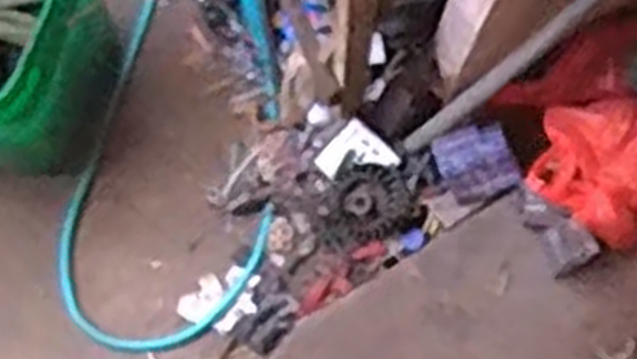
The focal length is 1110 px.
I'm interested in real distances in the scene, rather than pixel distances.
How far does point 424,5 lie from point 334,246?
356 mm

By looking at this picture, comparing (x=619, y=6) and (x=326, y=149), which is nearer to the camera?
(x=619, y=6)

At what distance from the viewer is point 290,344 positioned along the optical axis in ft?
4.711

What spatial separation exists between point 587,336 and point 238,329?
0.445 meters

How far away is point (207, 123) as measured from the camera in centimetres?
153.6

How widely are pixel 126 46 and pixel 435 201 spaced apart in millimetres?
493

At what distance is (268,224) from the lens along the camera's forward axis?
4.886 ft

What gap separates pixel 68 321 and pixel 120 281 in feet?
0.270

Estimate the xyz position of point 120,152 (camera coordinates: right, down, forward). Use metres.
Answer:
(-0.274, -0.038, 1.541)

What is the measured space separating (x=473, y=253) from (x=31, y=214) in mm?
587

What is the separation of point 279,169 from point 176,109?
0.173 m

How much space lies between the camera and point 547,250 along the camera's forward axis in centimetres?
139.8

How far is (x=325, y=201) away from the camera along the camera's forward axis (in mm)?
1481

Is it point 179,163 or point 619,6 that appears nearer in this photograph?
point 619,6

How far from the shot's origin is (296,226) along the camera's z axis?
148.5cm

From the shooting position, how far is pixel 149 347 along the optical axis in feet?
4.768

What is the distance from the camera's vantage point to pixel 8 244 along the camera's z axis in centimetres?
147.2

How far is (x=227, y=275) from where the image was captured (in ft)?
4.863

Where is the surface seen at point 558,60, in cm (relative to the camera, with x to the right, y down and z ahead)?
(29.9, -14.8, 136.6)

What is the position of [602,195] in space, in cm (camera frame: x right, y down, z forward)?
(35.2, 2.0, 136.2)
